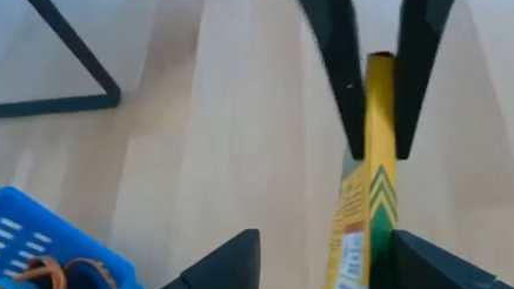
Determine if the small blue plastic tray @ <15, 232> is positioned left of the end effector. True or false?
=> True.
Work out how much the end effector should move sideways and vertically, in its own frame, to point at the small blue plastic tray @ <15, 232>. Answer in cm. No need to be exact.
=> 19 centimeters left; 6 centimeters down.
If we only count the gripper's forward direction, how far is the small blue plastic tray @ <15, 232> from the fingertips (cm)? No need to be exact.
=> Roughly 12 centimeters.
